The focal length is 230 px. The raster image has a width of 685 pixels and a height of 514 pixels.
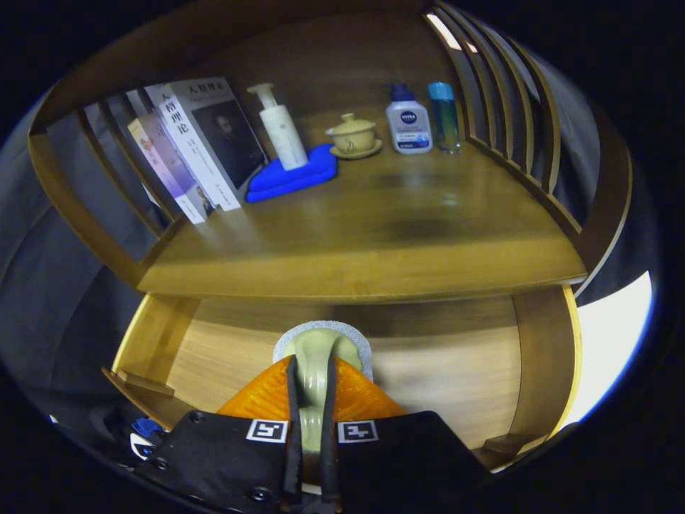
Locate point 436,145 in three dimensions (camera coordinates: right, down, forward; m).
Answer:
(0.157, -0.206, 0.318)

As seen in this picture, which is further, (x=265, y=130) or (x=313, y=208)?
(x=265, y=130)

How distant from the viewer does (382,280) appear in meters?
0.165

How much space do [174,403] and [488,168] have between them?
0.559 m

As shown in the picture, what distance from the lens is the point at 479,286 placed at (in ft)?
0.465

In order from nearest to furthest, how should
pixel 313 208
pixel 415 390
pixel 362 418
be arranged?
pixel 362 418
pixel 415 390
pixel 313 208

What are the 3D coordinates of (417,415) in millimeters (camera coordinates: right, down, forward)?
(29, 64, 62)

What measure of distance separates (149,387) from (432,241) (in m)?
0.398

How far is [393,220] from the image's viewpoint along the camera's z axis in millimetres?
212

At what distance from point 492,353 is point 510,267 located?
0.126m

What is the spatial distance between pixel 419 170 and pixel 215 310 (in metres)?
0.381

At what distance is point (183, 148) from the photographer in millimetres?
234

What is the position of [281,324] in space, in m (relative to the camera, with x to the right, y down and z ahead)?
(-0.077, 0.100, 0.282)

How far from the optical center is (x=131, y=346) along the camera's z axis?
19.7cm

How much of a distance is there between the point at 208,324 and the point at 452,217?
14.29 inches

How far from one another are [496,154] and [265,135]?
40.6 cm

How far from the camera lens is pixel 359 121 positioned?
30.9 centimetres

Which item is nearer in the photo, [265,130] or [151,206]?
[151,206]

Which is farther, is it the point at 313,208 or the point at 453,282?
the point at 313,208

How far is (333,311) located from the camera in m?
0.279

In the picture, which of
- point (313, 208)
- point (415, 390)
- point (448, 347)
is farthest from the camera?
point (313, 208)

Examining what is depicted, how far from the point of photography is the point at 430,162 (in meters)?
0.291

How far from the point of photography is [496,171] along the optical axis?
23.9 cm
